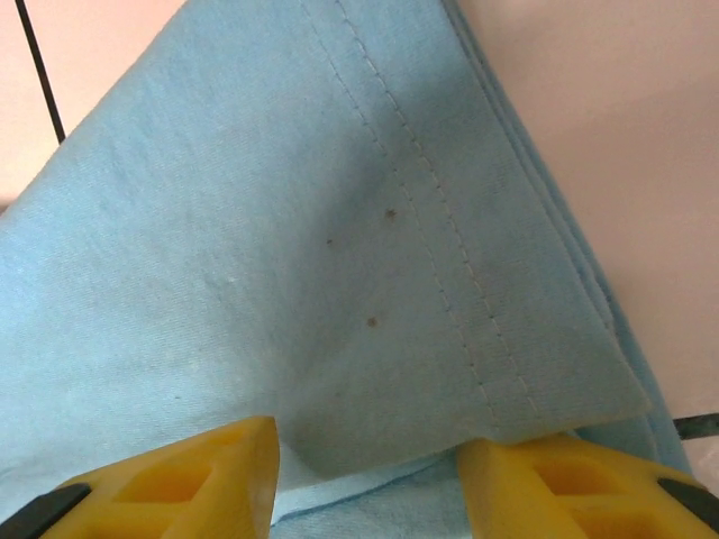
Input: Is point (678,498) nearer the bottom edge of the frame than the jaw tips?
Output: Yes.
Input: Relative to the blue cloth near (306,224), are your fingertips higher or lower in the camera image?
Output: The fingertips are lower in the camera image.
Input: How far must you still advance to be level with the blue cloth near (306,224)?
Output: Looks like 2.9 cm.
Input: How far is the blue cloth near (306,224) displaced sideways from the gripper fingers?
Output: Probably 1.4 cm left.
